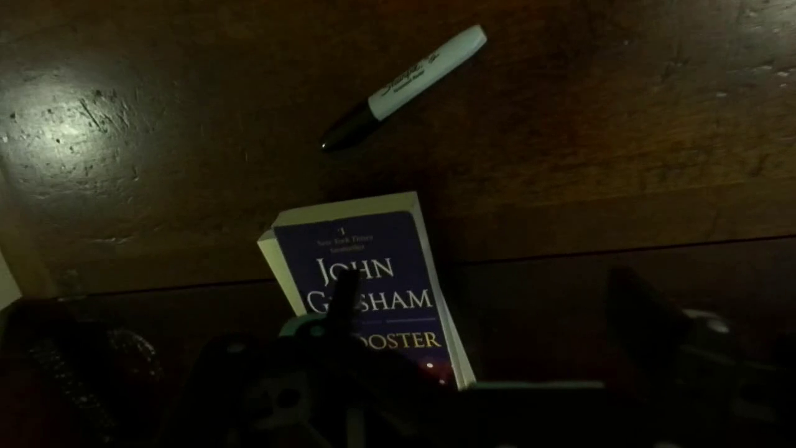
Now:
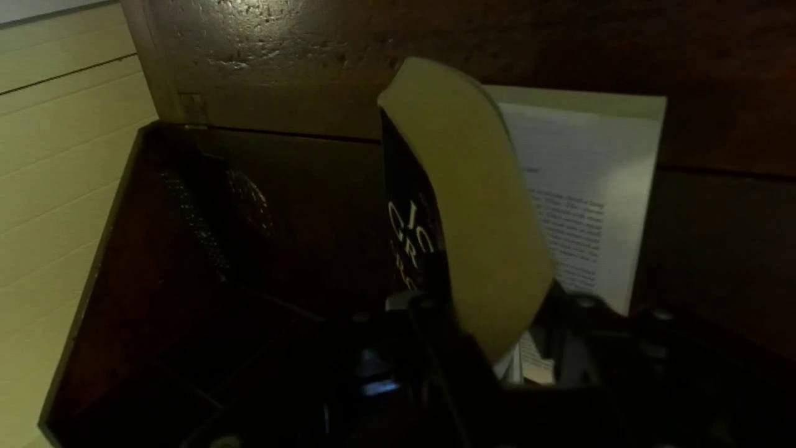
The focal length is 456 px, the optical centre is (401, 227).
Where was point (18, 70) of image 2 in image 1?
out of view
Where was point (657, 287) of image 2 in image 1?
[464, 336]
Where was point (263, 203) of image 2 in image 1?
[151, 351]
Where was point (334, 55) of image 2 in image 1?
[212, 224]
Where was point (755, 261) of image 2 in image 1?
[505, 306]
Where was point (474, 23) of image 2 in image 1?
[315, 198]
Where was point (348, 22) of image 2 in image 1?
[222, 202]
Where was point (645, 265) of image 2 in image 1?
[454, 324]
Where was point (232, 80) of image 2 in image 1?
[113, 253]
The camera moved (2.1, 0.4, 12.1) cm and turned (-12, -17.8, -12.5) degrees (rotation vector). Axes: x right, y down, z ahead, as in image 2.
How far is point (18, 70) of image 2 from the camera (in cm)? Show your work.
Match in image 1: out of view, so can't triangulate
Depth ≈ 73.7 cm
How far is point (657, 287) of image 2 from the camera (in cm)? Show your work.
Match in image 1: (464, 336)
Lens distortion: small
Corrected for the turn = (464, 336) rotated by (12, 17.8, 12.5) degrees = (598, 271)
Shift in x = 598 - 657 = -59 px
Pixels from centre = 598 - 401 = 197 px
Depth = (focal length · move right - pixels from centre · move ahead) / shift = (456 · 2.1 - 197 · 12.1) / (-59) = (957.6 - 2383.7) / (-59) = -1426.1 / (-59) = 24.2 cm
